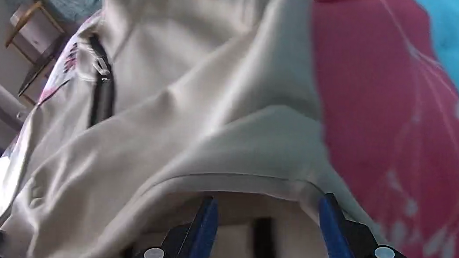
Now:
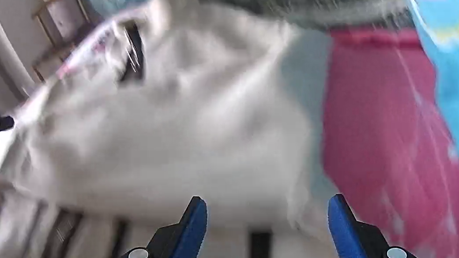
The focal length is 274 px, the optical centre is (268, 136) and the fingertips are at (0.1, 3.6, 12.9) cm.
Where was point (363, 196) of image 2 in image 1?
[368, 182]
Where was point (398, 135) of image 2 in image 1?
[398, 99]
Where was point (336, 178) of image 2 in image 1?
[337, 165]
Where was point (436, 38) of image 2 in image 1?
out of view
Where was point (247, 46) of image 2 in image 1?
[213, 29]
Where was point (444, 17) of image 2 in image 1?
out of view
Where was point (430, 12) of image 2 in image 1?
out of view
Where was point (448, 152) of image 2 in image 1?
[456, 113]
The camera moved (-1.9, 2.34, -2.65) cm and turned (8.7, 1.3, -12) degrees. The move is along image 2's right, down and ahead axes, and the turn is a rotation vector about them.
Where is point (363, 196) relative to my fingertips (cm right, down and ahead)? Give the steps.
Same point in image 1: (368, 182)
Lens distortion: small
Corrected for the turn = (368, 182) rotated by (-8.7, -1.3, 12) degrees = (349, 246)
Parallax in y = 246 − 196 = 50 px
Pixels from centre = 246 − 136 = 110 px
Depth = (focal length × move down − pixels from centre × move ahead) ÷ parallax = (274 × 2.34 − 110 × (-2.65)) ÷ 50 = (641.16 − (-291.5)) ÷ 50 = 932.66 ÷ 50 = 18.7 cm
Right of the camera ≈ 6.8 cm
Down from the camera ≈ 4.4 cm
From the fingertips = (right, down, depth) − fingertips = (6.8, 4.4, 18.7) − (0.1, 3.6, 12.9) = (6.7, 0.8, 5.8) cm
Would closing now pinch that exact spot? no
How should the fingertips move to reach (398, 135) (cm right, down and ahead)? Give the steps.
Same point in image 1: (398, 99)
Lens distortion: noticeable, but triangulation still works here
Corrected for the turn = (398, 99) rotated by (-8.7, -1.3, 12) degrees = (391, 167)
Parallax in y = 167 − 135 = 32 px
Pixels from centre = 167 − 136 = 31 px
Depth = (focal length × move down − pixels from centre × move ahead) ÷ parallax = (274 × 2.34 − 31 × (-2.65)) ÷ 32 = (641.16 − (-82.15)) ÷ 32 = 723.31 ÷ 32 = 22.6 cm
Right of the camera ≈ 11.6 cm
Down from the camera ≈ -0.1 cm
From the fingertips = (right, down, depth) − fingertips = (11.6, -0.1, 22.6) − (0.1, 3.6, 12.9) = (11.5, -3.7, 9.7) cm
Would closing now pinch that exact spot? no
